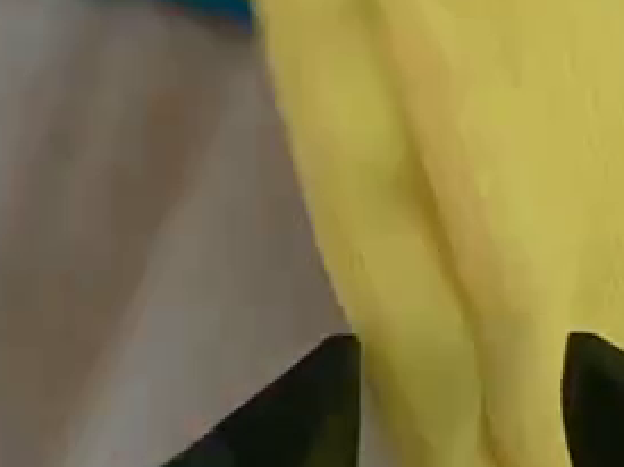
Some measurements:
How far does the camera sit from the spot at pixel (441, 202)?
4.6 inches
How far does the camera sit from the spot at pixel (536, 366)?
4.6 inches
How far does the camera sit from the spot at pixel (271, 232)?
4.9 inches
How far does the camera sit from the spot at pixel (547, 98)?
4.7 inches
